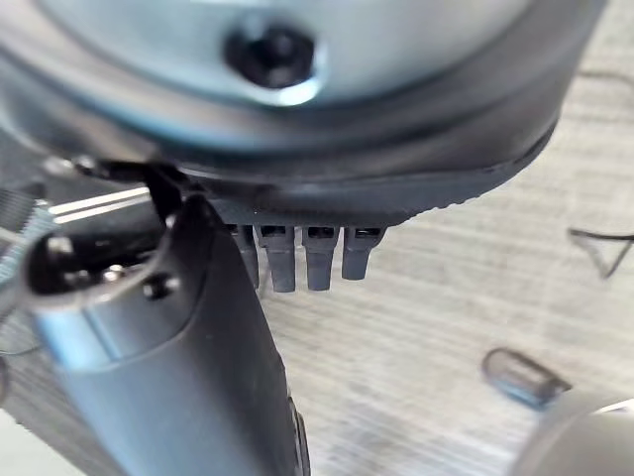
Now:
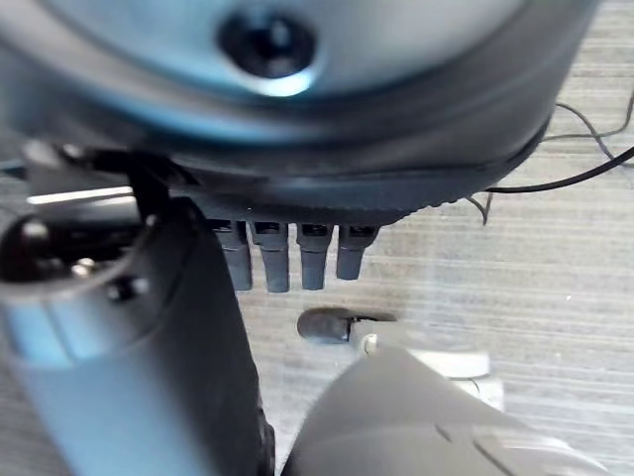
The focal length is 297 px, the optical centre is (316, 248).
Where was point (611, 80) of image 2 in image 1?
out of view
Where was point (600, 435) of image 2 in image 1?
out of view
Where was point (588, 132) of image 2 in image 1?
out of view
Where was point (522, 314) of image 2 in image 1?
out of view
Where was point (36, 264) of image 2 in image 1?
on the gripper
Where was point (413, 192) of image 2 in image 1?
on the gripper
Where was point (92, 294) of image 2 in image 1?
moved
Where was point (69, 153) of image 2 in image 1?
moved
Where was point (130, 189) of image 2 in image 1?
moved
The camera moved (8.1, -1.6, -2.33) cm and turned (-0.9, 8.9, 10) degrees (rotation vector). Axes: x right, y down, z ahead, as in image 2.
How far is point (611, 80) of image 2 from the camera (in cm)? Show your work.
In image 1: out of view, so can't triangulate
Depth by eye ≈ 52.4 cm
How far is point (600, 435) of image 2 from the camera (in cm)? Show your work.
In image 1: out of view, so can't triangulate
Depth by eye ≈ 54.7 cm
